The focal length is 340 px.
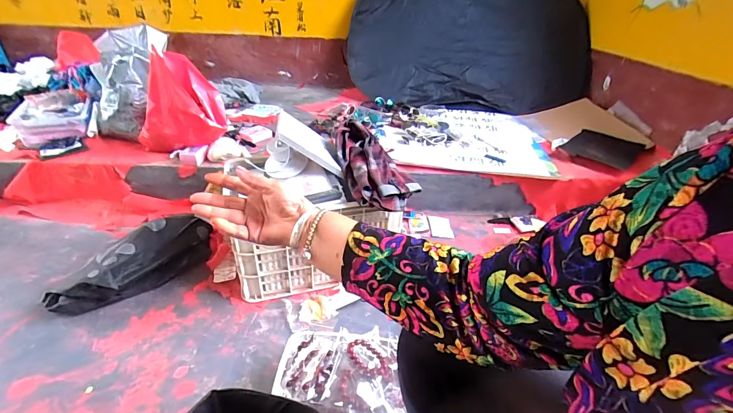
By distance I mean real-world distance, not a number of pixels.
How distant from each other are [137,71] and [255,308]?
1191 mm

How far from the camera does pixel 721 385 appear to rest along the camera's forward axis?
165 millimetres

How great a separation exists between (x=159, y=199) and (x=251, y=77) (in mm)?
1459

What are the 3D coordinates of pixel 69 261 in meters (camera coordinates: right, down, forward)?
(-1.002, 0.185, 1.153)

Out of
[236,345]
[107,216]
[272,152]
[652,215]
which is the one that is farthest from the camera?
[107,216]

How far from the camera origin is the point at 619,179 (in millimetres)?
1423

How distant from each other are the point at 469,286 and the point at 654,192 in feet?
0.583

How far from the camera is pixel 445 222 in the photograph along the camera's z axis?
1421 mm

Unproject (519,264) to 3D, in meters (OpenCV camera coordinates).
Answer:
(0.128, 0.048, 0.286)

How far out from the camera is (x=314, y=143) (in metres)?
1.038

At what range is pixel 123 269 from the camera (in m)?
0.944

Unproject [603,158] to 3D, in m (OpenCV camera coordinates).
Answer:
(1.067, -0.218, 1.542)

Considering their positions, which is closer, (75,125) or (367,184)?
(367,184)

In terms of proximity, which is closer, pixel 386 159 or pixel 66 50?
pixel 386 159

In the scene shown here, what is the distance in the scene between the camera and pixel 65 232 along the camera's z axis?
49.93 inches

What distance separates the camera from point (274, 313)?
3.193 ft

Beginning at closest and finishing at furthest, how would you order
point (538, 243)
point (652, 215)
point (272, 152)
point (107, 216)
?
1. point (652, 215)
2. point (538, 243)
3. point (272, 152)
4. point (107, 216)

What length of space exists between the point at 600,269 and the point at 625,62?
215.5 cm

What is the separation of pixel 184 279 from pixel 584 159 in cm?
165.3

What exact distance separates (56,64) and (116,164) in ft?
4.169

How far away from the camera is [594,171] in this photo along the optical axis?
140.5 centimetres

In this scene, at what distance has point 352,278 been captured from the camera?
39.1 cm

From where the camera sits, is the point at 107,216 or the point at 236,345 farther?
the point at 107,216
